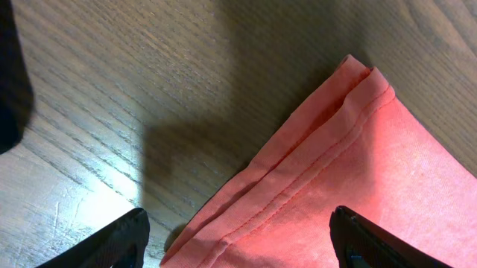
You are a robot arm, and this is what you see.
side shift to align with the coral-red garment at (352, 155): 6.8 centimetres right
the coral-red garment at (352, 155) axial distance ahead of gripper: 5.4 centimetres
